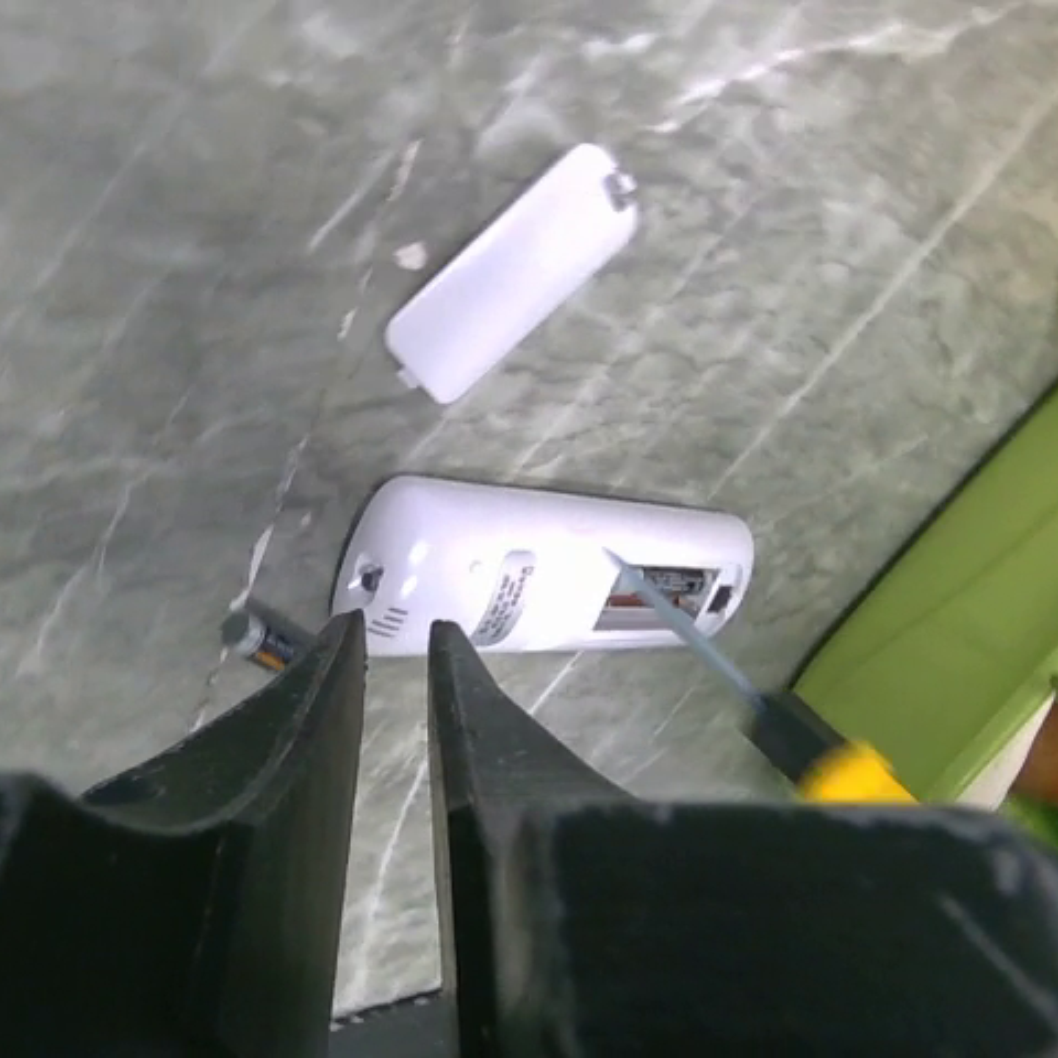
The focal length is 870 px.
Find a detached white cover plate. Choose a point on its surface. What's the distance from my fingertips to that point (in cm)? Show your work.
Where the fingertips would meet: at (396, 637), depth ~ 14.9 cm
Detached white cover plate: at (512, 274), depth ~ 18.5 cm
Forward = object depth - fingertip depth = 18.5 - 14.9 = 3.6 cm
Right of the fingertips ~ 2.3 cm
Down from the fingertips ~ -7.3 cm
Distance = sqrt(forward**2 + right**2 + down**2) = sqrt(3.6**2 + 2.3**2 + (-7.3)**2) = 8.5 cm
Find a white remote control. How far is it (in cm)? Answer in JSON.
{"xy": [501, 578], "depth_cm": 20.8}
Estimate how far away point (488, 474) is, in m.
0.217
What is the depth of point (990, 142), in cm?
25.8
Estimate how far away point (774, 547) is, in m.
0.309
